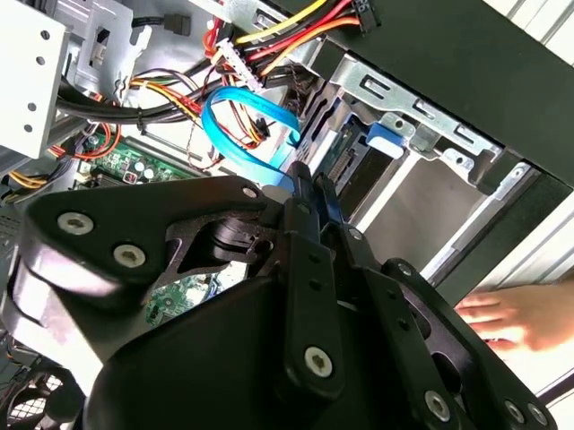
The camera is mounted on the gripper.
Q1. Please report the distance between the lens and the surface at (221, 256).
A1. In this image, the depth of the surface at (221, 256) is roughly 111 mm.

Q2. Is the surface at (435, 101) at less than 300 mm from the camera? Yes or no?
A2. Yes

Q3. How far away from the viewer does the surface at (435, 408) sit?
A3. In camera coordinates, the surface at (435, 408) has a depth of 64 mm.

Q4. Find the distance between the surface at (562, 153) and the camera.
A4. The surface at (562, 153) appears at a camera distance of 149 mm.

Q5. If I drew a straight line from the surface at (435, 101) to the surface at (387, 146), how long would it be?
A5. The distance separating the surface at (435, 101) and the surface at (387, 146) is roughly 27 mm.

